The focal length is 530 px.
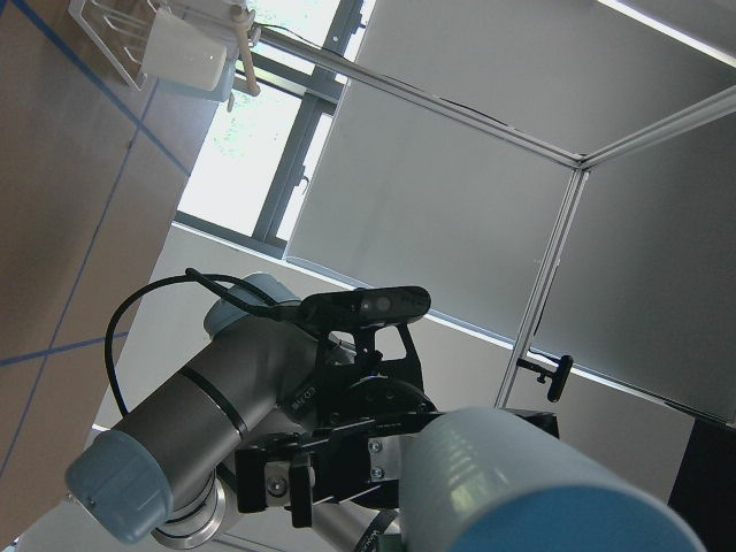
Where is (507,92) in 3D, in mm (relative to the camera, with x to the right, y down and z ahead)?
(687, -922, 2643)

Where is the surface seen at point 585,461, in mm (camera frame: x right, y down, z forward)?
(57, 48, 140)

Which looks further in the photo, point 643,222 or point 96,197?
point 643,222

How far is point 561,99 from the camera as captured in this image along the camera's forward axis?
267.0 centimetres

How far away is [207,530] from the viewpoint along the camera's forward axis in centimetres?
49.8

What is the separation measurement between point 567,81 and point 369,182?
1.130 meters

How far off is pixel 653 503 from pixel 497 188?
2591mm

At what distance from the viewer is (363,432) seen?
0.846ft

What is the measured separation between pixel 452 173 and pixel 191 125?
1648 mm

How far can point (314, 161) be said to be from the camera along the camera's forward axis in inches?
105.77

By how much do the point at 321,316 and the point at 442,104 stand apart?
3.578 feet

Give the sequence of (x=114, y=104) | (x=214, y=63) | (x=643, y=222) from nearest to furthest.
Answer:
1. (x=214, y=63)
2. (x=114, y=104)
3. (x=643, y=222)

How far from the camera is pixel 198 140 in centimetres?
122.7

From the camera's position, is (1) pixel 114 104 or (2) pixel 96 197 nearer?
(1) pixel 114 104

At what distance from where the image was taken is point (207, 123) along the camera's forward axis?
1.248 m

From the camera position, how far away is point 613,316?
105.59 inches

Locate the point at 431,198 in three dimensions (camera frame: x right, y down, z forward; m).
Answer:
(0.304, -0.388, 2.567)

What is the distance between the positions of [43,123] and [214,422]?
426mm

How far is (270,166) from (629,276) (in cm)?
188.4

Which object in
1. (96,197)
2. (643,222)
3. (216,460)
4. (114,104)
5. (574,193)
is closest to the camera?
(216,460)

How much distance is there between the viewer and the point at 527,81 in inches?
104.37

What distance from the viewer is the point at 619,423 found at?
101.80 inches

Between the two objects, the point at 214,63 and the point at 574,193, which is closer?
the point at 214,63
